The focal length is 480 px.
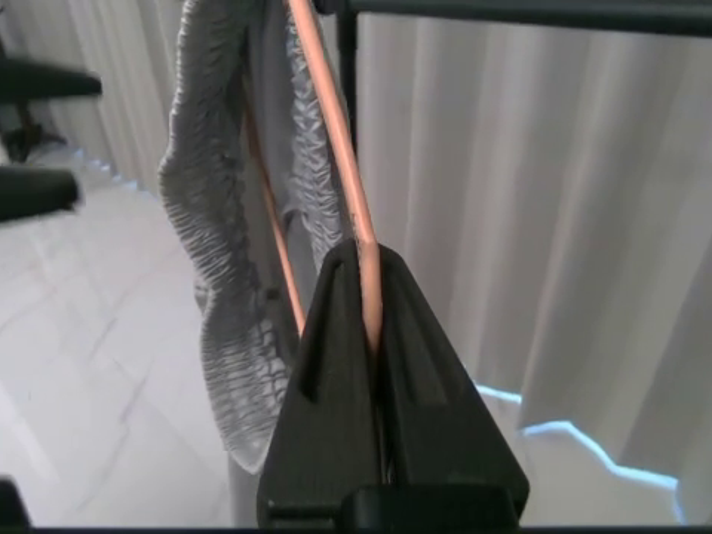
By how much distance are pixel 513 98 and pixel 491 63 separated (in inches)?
3.58

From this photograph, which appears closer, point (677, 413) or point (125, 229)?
point (677, 413)

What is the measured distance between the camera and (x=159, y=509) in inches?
45.75

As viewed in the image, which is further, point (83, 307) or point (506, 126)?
point (83, 307)

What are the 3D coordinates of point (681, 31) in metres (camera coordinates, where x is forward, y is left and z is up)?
(0.545, -0.356, 0.258)

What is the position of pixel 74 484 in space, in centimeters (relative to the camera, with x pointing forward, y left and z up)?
(120.4, 74.9, -58.0)

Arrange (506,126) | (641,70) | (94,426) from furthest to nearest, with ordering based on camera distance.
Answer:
(94,426) → (506,126) → (641,70)

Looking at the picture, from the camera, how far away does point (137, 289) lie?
1.913 metres

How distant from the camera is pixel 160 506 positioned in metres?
1.166

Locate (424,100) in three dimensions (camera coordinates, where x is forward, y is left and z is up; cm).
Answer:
(119.3, -16.8, 41.3)

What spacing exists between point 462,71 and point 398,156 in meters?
0.307

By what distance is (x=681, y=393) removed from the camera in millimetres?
1070

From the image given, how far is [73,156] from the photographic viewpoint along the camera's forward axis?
3.053 meters

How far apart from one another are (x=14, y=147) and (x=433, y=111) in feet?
9.930

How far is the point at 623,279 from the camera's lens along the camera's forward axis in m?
1.070

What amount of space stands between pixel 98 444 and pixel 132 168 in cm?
182.5

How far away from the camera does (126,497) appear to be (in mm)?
1181

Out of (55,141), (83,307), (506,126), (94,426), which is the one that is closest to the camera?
(506,126)

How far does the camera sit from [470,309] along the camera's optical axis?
142.1 centimetres

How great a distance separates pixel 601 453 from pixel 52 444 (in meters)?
1.511

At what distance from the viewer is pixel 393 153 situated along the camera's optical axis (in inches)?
53.50

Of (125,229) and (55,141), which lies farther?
(55,141)

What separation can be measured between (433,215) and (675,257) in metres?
0.574
